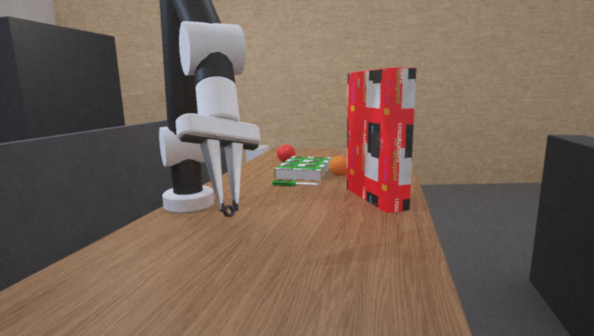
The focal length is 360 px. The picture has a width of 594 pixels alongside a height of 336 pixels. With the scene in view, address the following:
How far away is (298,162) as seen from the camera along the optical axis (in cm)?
115.0

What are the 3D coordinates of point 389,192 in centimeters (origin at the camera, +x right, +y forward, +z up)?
(19.1, 74.2, -5.0)

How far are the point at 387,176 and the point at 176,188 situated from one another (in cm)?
45.3

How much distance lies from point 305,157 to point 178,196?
532 mm

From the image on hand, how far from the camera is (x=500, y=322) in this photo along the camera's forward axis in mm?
1834

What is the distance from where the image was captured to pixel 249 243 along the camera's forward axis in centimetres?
61.4

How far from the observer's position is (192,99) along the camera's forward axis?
74.1 cm

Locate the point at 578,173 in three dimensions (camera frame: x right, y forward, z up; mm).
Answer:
(1318, 1689, -28)

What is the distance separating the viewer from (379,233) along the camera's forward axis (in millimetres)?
647

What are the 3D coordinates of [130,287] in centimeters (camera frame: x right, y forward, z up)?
(-22.3, 48.5, -16.0)

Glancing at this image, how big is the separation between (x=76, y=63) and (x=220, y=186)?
5.274 feet

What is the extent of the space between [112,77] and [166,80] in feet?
4.821

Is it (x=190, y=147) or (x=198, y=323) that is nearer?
(x=198, y=323)

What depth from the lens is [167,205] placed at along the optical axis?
2.568 feet

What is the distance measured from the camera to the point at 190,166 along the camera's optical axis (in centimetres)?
78.2

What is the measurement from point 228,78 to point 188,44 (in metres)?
0.080

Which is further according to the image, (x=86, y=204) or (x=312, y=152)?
(x=312, y=152)

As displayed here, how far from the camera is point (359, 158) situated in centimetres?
85.1

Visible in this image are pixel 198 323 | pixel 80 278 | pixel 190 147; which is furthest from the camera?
pixel 190 147

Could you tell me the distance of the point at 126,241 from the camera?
24.95 inches

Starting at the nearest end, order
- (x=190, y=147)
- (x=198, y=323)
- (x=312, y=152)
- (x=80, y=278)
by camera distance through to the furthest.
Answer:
(x=198, y=323)
(x=80, y=278)
(x=190, y=147)
(x=312, y=152)

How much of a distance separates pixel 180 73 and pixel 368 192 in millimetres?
472
